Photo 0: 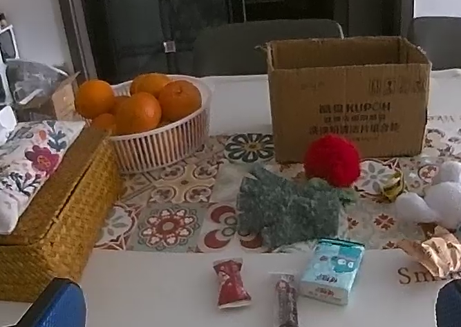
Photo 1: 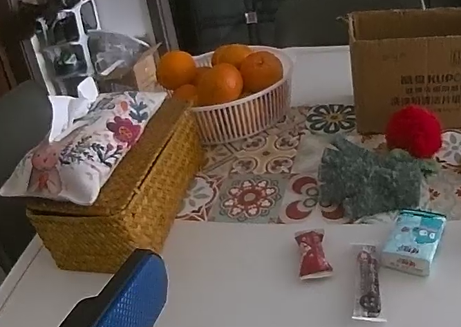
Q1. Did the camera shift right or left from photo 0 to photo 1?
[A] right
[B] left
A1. B

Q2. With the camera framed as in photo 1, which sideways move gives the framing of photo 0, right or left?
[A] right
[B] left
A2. A

